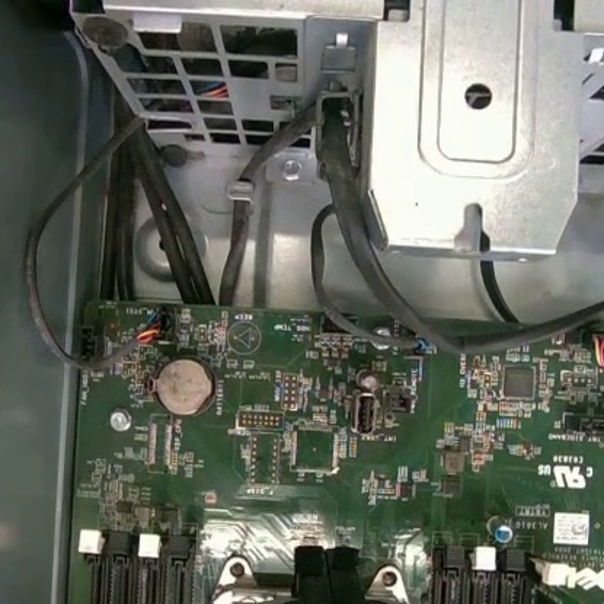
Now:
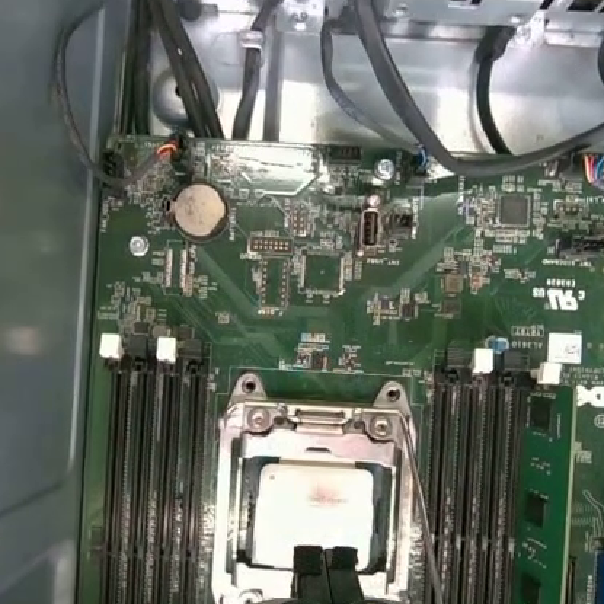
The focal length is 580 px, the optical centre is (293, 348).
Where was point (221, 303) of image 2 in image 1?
[208, 482]
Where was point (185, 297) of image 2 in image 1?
[170, 475]
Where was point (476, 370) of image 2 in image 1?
[478, 567]
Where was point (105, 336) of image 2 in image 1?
[84, 532]
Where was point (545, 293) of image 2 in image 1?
[551, 470]
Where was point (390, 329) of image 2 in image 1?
[386, 510]
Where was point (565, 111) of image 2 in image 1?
[572, 265]
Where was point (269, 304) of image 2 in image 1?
[259, 483]
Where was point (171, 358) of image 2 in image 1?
[153, 554]
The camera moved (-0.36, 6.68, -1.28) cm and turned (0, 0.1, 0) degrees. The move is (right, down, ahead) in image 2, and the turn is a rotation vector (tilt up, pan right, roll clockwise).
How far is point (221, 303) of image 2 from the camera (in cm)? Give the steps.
Same point in image 1: (208, 482)
Lens distortion: small
Without the rotation = (208, 482) rotated by (0, -0.1, 0) degrees = (207, 482)
Shift in y = 482 − 303 = 179 px
Pixels from centre = 482 − 348 = 134 px
Depth = (focal length × move down − pixels from centre × move ahead) / shift = (580 × 6.68 − 134 × (-1.28)) / 179 = (3874.4 − (-171.52)) / 179 = 4045.92 / 179 = 22.6 cm
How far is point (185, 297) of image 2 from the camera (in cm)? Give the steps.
Same point in image 1: (170, 475)
Lens distortion: small
Without the rotation = (170, 475) rotated by (0, -0.1, 0) degrees = (169, 475)
Shift in y = 475 − 297 = 178 px
Pixels from centre = 475 − 348 = 127 px
Depth = (focal length × move down − pixels from centre × move ahead) / shift = (580 × 6.68 − 127 × (-1.28)) / 178 = (3874.4 − (-162.56)) / 178 = 4036.96 / 178 = 22.7 cm
